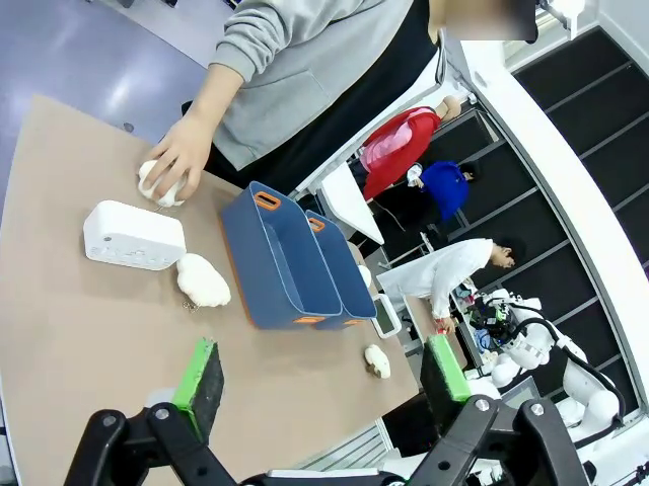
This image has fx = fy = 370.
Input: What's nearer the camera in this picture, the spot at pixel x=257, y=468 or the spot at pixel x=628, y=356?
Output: the spot at pixel x=257, y=468
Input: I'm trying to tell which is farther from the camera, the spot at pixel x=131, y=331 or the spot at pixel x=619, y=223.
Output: the spot at pixel x=619, y=223
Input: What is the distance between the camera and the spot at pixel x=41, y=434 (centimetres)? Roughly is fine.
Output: 24 centimetres
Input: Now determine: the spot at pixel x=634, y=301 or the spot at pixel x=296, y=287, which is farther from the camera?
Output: the spot at pixel x=634, y=301
